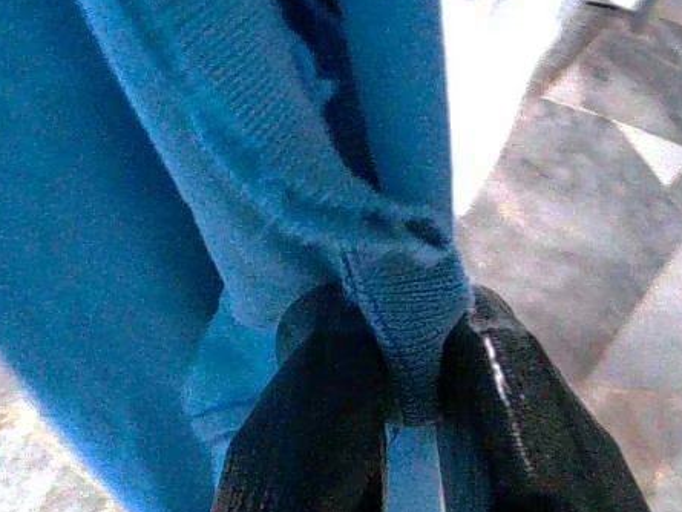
Question: For this image, determine the depth of point [552, 166]. No need to be exact. Tell me briefly.
Answer: The depth is 897 mm.

Question: Given point [601, 324] and point [549, 448], return the one closer to the camera. Tell me briefly.
Answer: Point [549, 448] is nearer.

Question: Depth of point [402, 273] from the viewer? No need to be exact. Tell me briefly.
Answer: Around 72 mm.

Question: Say the depth of point [532, 164]. No need to be exact. Tell me briefly.
Answer: I'd say 898 mm.

Question: Find the distance between point [279, 328] and the camera. No need to be exact. Tell me briefly.
Answer: The camera is 92 mm from point [279, 328].

Question: Determine whether point [215, 247] is positioned at a distance of less than 160 mm from the camera. (Y/N)
Answer: Y

Question: How far apart are point [215, 247] and point [532, 164] in real space, point to point? No need to be exact. Tell me briefly.
Answer: approx 873 mm

